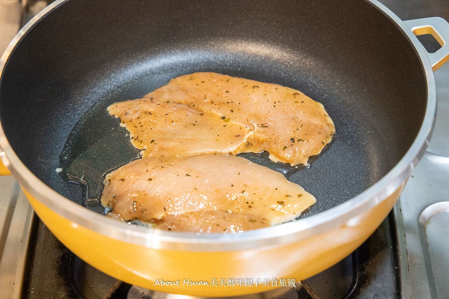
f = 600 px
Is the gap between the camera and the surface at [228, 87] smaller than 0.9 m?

yes

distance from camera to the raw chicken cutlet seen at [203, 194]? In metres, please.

0.402 m

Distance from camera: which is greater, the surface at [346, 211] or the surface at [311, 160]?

the surface at [311, 160]

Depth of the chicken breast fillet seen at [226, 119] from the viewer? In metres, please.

0.457 m

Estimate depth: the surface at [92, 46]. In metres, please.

0.483 m

